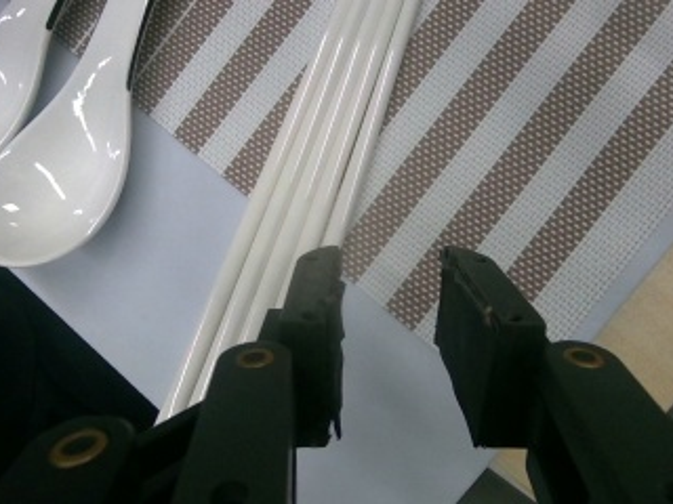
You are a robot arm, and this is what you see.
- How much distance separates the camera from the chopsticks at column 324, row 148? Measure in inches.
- Roughly 5.7 in.
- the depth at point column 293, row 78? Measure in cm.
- Roughly 15.0 cm.
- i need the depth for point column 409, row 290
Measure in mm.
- Roughly 142 mm.
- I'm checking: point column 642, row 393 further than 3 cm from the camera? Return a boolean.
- True
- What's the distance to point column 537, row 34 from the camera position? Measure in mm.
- Roughly 140 mm.
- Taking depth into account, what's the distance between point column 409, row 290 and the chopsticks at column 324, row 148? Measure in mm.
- Roughly 52 mm.
